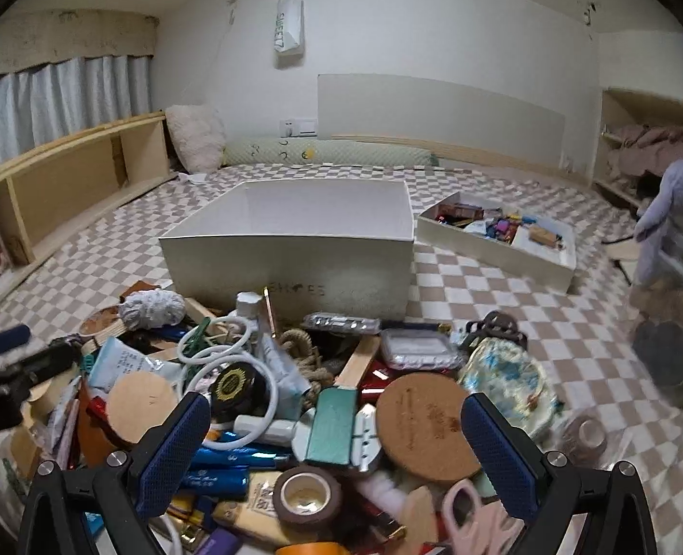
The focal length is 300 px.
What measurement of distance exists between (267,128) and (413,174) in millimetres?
706

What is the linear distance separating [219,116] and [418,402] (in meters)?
1.462

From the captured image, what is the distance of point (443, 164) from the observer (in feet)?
3.938

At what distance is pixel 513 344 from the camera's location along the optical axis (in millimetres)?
244

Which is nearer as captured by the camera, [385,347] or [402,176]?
[385,347]

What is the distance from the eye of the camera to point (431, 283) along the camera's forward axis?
1.419 ft

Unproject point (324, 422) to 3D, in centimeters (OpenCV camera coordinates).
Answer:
(-1.1, 9.7, 18.4)

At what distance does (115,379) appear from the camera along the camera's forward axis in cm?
20.5

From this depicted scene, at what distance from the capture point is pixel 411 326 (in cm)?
31.9

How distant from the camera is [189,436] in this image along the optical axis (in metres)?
0.082

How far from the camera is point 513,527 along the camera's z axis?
124 mm

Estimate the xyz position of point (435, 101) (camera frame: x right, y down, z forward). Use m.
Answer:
(0.401, -0.768, 1.082)

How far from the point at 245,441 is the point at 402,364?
0.490 feet

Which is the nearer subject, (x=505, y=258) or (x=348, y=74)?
(x=505, y=258)

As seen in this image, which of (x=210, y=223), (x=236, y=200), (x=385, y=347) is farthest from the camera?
(x=236, y=200)

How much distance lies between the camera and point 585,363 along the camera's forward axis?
0.271 metres

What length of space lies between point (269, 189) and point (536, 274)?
505 millimetres

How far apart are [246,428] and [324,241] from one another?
7.31 inches

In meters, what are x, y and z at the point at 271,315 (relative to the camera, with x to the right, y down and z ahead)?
(-0.072, 0.038, 0.298)

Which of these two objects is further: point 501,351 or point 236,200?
point 236,200

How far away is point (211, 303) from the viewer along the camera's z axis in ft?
1.164

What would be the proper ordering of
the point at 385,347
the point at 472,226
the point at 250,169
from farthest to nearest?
the point at 250,169 > the point at 472,226 > the point at 385,347

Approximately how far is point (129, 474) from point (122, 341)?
1.065 ft
